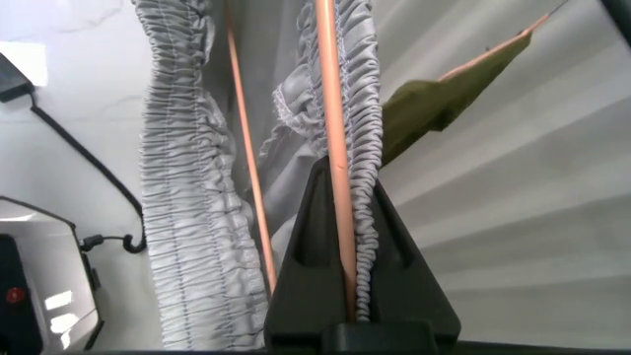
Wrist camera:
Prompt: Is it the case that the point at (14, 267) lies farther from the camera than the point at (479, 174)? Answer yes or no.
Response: no

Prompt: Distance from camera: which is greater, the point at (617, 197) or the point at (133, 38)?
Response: the point at (133, 38)

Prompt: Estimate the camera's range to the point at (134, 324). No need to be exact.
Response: 951 millimetres

